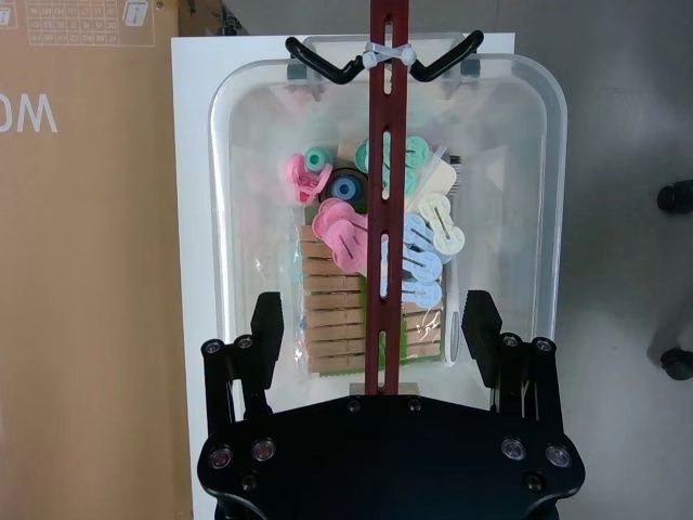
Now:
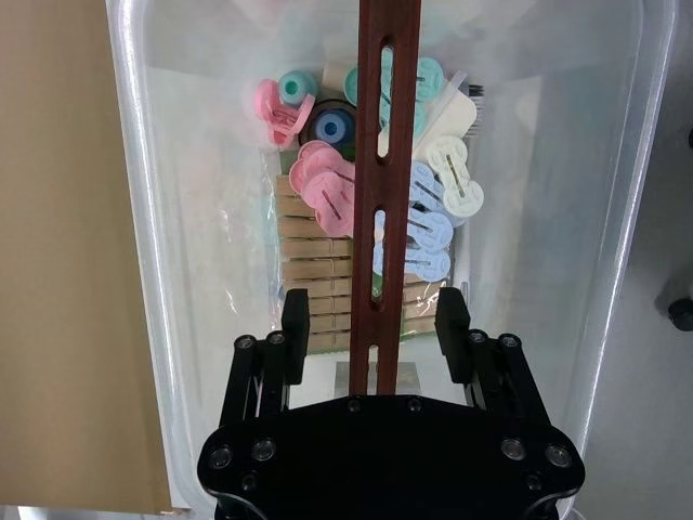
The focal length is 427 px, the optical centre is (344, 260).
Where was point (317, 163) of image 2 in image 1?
[335, 213]
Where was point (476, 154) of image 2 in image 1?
[458, 208]
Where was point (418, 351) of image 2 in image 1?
[419, 374]
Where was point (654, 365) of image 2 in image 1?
[656, 417]
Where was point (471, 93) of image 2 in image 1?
[452, 162]
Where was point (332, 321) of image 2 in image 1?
[346, 345]
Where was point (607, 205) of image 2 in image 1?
[543, 231]
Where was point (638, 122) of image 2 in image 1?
[554, 175]
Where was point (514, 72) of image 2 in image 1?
[482, 145]
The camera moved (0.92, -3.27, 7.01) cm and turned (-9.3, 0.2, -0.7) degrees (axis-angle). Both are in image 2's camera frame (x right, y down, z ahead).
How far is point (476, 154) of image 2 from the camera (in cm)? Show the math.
Match in image 1: (458, 208)
Lens distortion: small
Without the rotation = (458, 208) rotated by (9.3, -0.2, 0.7) degrees = (461, 137)
Parallax in y = 137 - 154 = -17 px
Pixels from centre = 137 - 260 = -123 px
Depth = (focal length · move down - pixels from centre · move ahead) / parallax = (427 · (-3.27) - (-123) · 7.01) / (-17) = (-1396.29 - (-862.23)) / (-17) = -534.06 / (-17) = 31.4 cm
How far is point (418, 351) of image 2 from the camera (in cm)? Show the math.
Match in image 1: (419, 374)
Lens distortion: small
Without the rotation = (419, 374) rotated by (9.3, -0.2, 0.7) degrees = (414, 303)
Parallax in y = 303 - 351 = -48 px
Pixels from centre = 303 - 260 = 43 px
Depth = (focal length · move down - pixels from centre · move ahead) / parallax = (427 · (-3.27) - 43 · 7.01) / (-48) = (-1396.29 - 301.43) / (-48) = -1697.72 / (-48) = 35.4 cm
